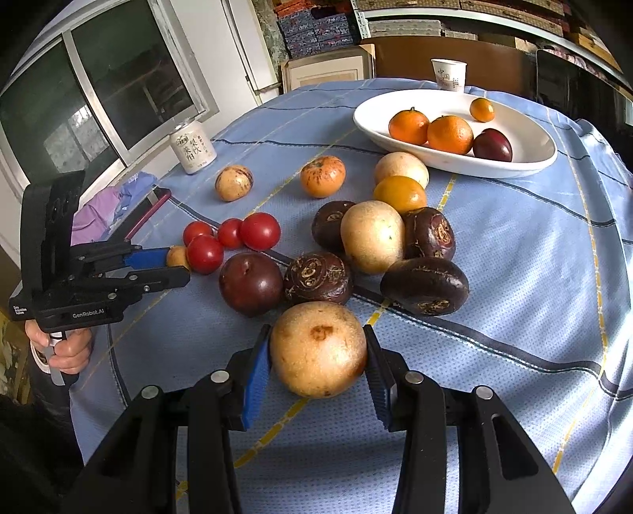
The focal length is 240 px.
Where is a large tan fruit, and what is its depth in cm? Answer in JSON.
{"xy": [372, 227], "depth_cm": 13.3}
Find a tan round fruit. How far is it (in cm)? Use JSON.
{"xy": [317, 339], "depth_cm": 9.6}
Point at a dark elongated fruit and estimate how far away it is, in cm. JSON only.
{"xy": [429, 286], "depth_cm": 10.4}
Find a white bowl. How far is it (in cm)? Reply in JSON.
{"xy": [376, 109], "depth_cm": 27.9}
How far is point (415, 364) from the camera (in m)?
0.11
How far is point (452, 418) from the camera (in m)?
0.06
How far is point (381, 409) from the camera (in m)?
0.07
